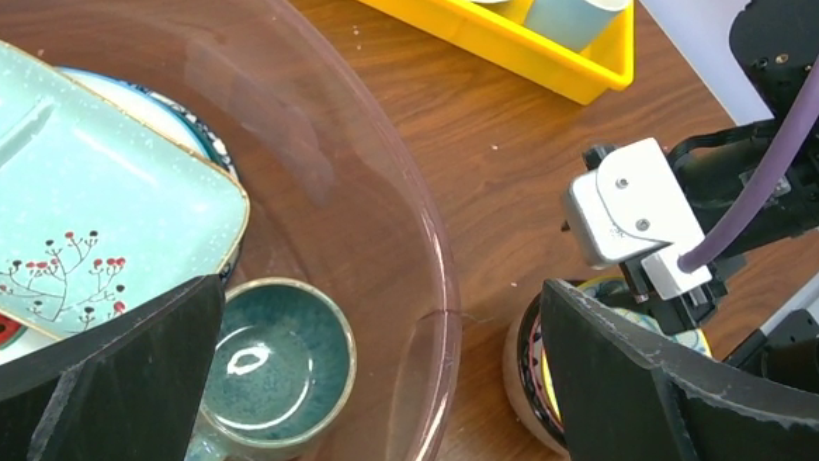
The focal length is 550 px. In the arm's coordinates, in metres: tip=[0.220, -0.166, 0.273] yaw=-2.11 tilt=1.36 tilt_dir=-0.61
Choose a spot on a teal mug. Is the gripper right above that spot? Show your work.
Teal mug: pixel (283, 368)
Spot straight below the gripper: (271, 414)
Error right in the picture ≈ 0.005 m
Error up in the picture ≈ 0.031 m
Picture right, in the arm's axes = (cos(yaw), sin(yaw)) = (cos(-2.11), sin(-2.11)) = (-0.513, -0.858)
Picture up, in the arm's axes = (-sin(yaw), cos(yaw)) = (0.858, -0.513)
Move = error right · picture right + error up · picture up = 0.005 · (-0.513, -0.858) + 0.031 · (0.858, -0.513) = (0.024, -0.020) m
New position = tip + move = (0.220, -0.166) + (0.024, -0.020) = (0.244, -0.186) m
Length of the move = √(0.024² + (-0.020)²) = 0.031 m
Lined up (within 0.02 m)? 0.031 ≥ 0.02, so no
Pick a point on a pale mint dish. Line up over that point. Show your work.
Pale mint dish: pixel (86, 214)
Spot straight below the gripper: (271, 414)
Error right in the picture ≈ -0.126 m
Error up in the picture ≈ 0.102 m
Picture right, in the arm's axes = (cos(yaw), sin(yaw)) = (cos(-2.11), sin(-2.11)) = (-0.513, -0.858)
Picture up, in the arm's axes = (-sin(yaw), cos(yaw)) = (0.858, -0.513)
Move = error right · picture right + error up · picture up = -0.126 · (-0.513, -0.858) + 0.102 · (0.858, -0.513) = (0.152, 0.056) m
New position = tip + move = (0.220, -0.166) + (0.152, 0.056) = (0.372, -0.110) m
Length of the move = √(0.152² + 0.056²) = 0.162 m
Lined up to begin with (within 0.02 m)? 0.162 ≥ 0.02, so no
